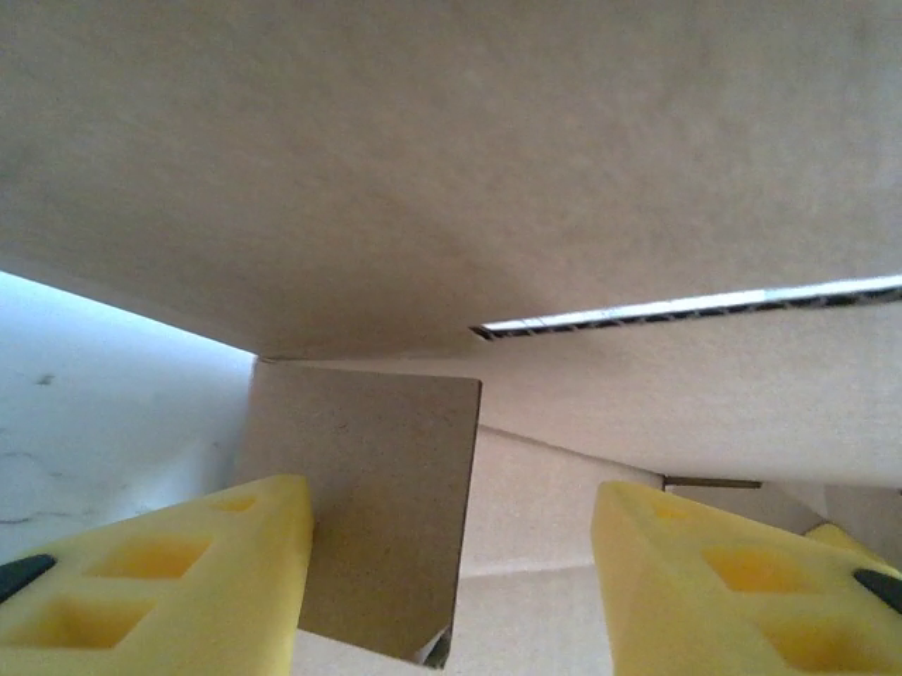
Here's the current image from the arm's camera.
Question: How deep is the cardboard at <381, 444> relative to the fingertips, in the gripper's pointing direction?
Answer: Roughly 0.6 cm.

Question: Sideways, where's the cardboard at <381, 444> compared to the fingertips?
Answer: Left by 1.3 cm.

